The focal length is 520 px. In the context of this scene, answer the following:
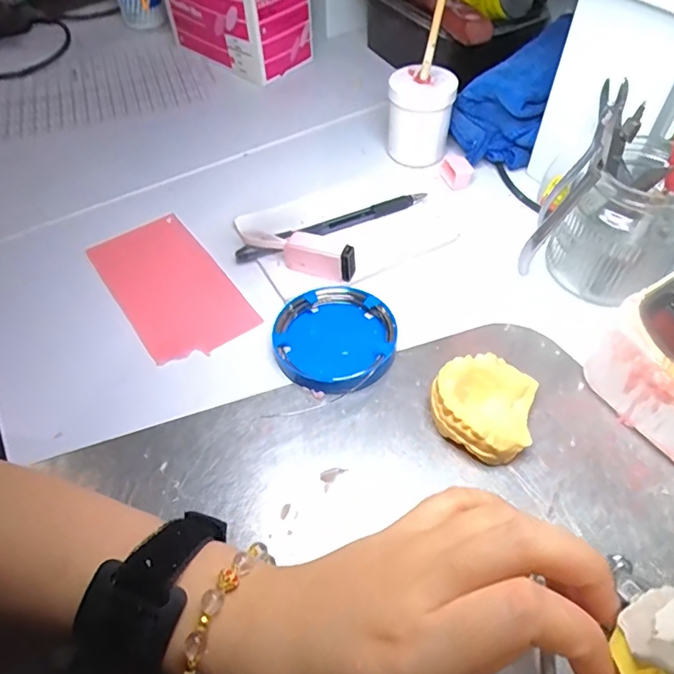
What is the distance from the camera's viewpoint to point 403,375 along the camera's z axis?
1.078 feet

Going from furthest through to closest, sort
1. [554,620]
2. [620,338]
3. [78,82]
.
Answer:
1. [78,82]
2. [620,338]
3. [554,620]

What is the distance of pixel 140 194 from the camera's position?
18.33 inches

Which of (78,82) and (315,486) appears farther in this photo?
(78,82)

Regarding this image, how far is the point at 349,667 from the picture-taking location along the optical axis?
159 mm

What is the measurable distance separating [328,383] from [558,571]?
177 millimetres

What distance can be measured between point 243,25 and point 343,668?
57.6 centimetres

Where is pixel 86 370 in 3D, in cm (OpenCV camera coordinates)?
(-30.4, 4.0, 63.5)

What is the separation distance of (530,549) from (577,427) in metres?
0.17

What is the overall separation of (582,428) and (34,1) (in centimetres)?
93.1

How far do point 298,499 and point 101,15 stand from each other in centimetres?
75.8

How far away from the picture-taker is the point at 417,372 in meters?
0.33

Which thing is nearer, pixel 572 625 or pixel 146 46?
pixel 572 625

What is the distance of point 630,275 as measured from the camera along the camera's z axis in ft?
1.13

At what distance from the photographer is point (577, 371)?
32.7 centimetres

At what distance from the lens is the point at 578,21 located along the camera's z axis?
0.37m

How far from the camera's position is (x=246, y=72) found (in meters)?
0.58

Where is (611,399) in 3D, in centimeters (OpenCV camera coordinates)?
(16.1, 3.6, 30.6)

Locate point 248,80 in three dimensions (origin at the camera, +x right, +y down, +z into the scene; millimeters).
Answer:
(-98, -284, 579)

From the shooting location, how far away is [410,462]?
0.959ft

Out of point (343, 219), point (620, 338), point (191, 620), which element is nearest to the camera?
point (191, 620)

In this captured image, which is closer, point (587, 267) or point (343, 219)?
point (587, 267)

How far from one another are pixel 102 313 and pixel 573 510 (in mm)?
506
